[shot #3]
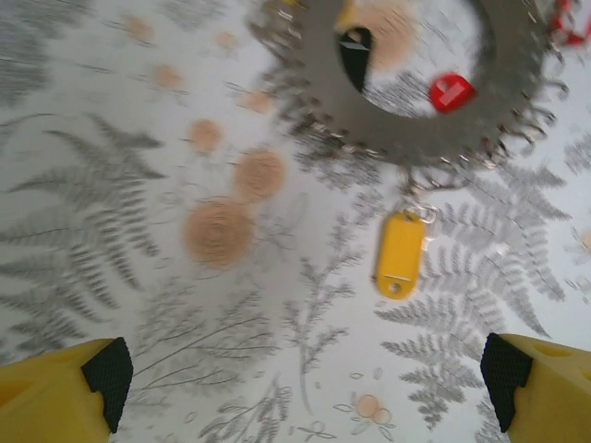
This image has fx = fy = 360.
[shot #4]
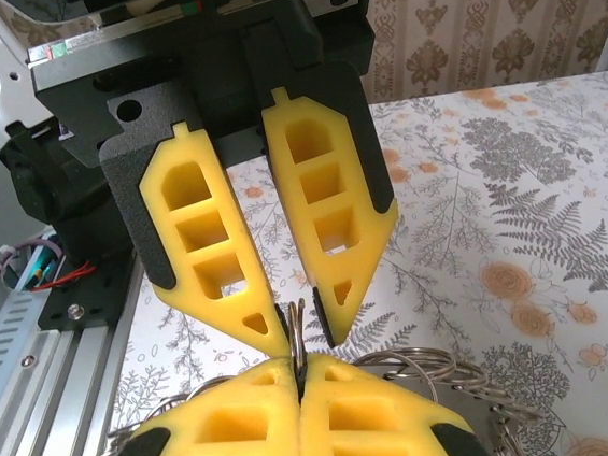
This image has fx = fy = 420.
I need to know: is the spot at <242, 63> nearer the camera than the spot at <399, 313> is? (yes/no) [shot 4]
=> Yes
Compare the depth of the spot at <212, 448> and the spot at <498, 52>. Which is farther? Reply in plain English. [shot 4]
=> From the camera's viewpoint, the farther of the spot at <212, 448> and the spot at <498, 52> is the spot at <498, 52>.
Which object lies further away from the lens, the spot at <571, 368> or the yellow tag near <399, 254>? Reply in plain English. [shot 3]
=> Comparing the yellow tag near <399, 254> and the spot at <571, 368>, the more distant object is the yellow tag near <399, 254>.
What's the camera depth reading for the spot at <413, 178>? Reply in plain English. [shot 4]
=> The distance between the lens and the spot at <413, 178> is 47.6 centimetres.
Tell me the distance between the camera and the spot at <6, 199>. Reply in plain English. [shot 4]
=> The camera is separated from the spot at <6, 199> by 52.3 centimetres.
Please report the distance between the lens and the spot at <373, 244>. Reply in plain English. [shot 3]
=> Seen from the camera, the spot at <373, 244> lies at a depth of 20.4 centimetres.
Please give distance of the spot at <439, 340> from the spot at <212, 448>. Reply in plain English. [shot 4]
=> The segment joining the spot at <439, 340> and the spot at <212, 448> has a length of 29.2 centimetres.
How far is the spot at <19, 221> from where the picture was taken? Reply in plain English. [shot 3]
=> Measured from the camera, the spot at <19, 221> is 21.4 centimetres away.
